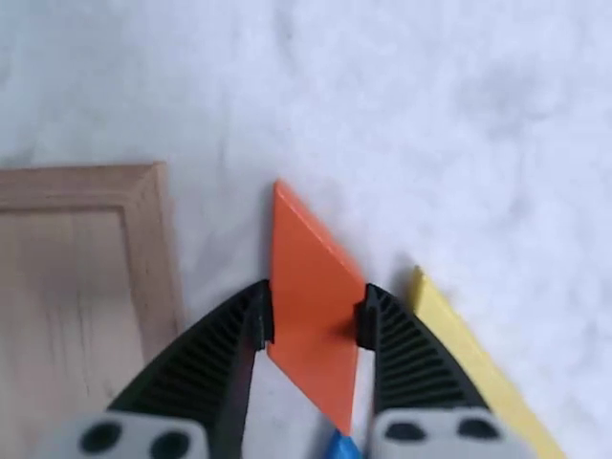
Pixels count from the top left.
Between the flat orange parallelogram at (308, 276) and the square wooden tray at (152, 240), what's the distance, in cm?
4.5
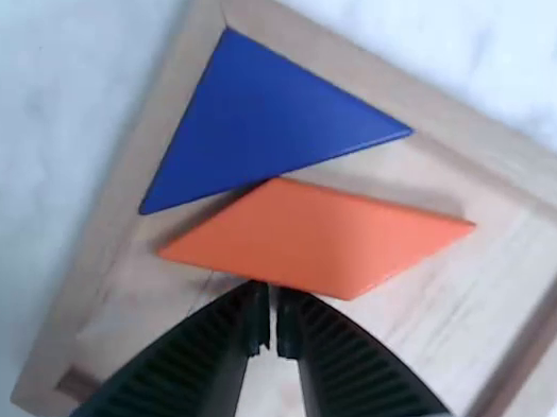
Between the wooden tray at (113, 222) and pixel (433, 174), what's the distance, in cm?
8.7
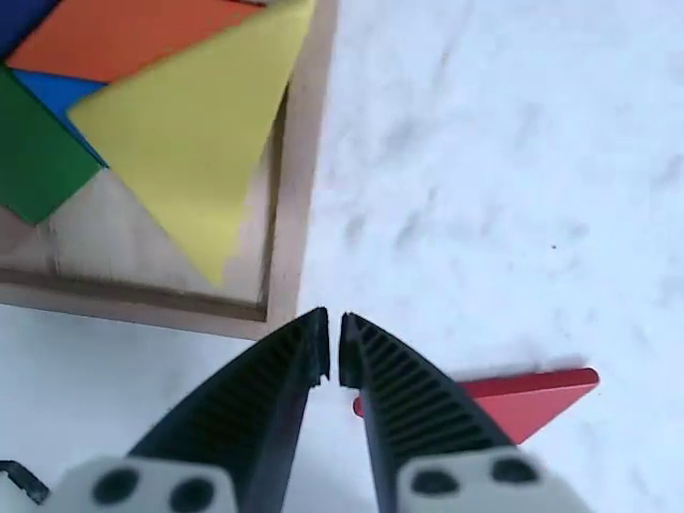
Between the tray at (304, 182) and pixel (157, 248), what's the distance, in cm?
6.0
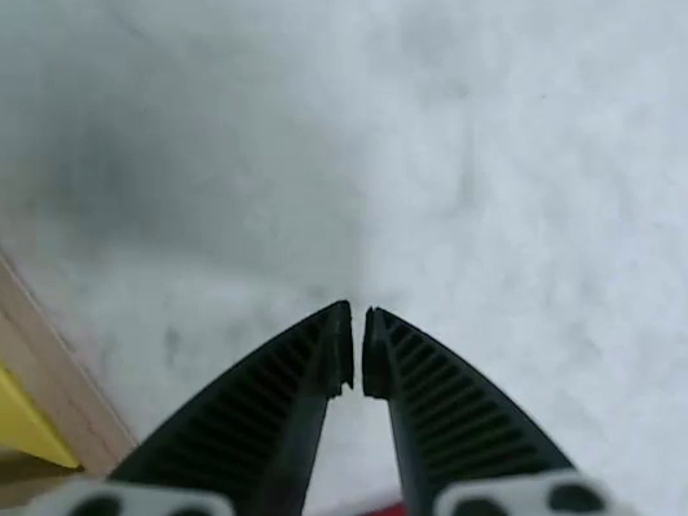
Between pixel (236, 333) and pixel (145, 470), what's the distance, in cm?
6.0
